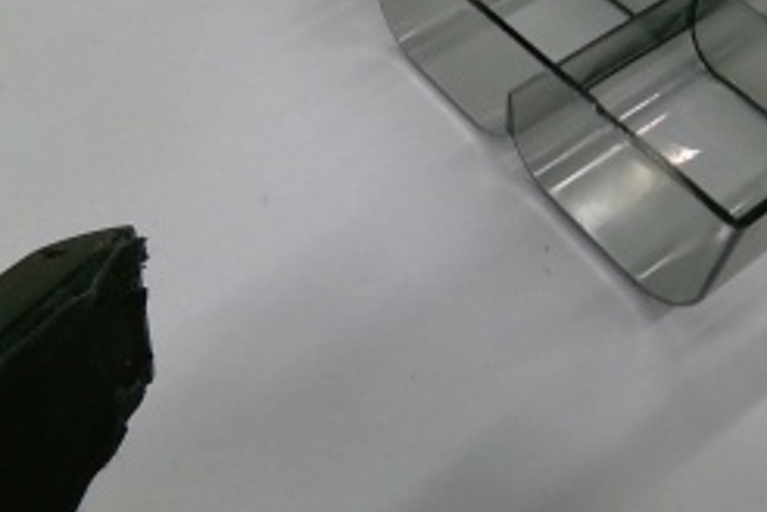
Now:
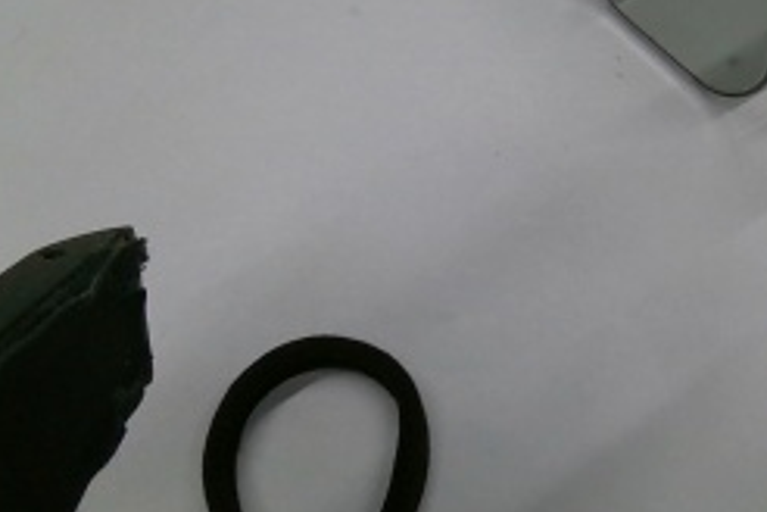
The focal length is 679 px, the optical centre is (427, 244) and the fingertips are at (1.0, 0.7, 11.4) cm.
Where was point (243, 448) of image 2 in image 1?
out of view
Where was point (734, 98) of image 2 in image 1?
[672, 306]
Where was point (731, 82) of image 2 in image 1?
[668, 290]
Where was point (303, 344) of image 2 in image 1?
out of view
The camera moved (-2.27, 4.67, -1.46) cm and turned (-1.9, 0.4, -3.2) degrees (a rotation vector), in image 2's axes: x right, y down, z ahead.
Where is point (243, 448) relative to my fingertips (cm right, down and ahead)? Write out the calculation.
In image 1: out of view, so can't triangulate
Depth by eye: about 13.9 cm
Right of the camera = (x - centre x) * depth / focal length = (243 - 427) * 13.9 / 679 = -3.8 cm
Down from the camera = (y - centre y) * depth / focal length = (448 - 244) * 13.9 / 679 = 4.2 cm
Offset = (right, down, depth) - fingertips = (-3.8, 4.2, 13.9) - (1.0, 0.7, 11.4) = (-4.8, 3.5, 2.5) cm
If I closed now, would that point be between the fingertips? no
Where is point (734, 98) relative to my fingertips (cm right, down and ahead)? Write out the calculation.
In image 1: (672, 306)
Lens distortion: small
With the camera's turn undone = (672, 306) rotated by (1.9, -0.4, 3.2) degrees = (663, 297)
Disparity in y = 297 - 98 = 199 px
Pixels from centre = 297 - 244 = 53 px
Depth = (focal length * move down - pixels from centre * move ahead) / disparity = (679 * 4.67 - 53 * (-1.46)) / 199 = (3170.93 - (-77.38)) / 199 = 3248.31 / 199 = 16.3 cm
Right of the camera = (x - centre x) * depth / focal length = (734 - 427) * 16.3 / 679 = 7.4 cm
Down from the camera = (y - centre y) * depth / focal length = (98 - 244) * 16.3 / 679 = -3.5 cm
Offset = (right, down, depth) - fingertips = (7.4, -3.5, 16.3) - (1.0, 0.7, 11.4) = (6.4, -4.2, 4.9) cm
If I closed now, would that point be between the fingertips? no
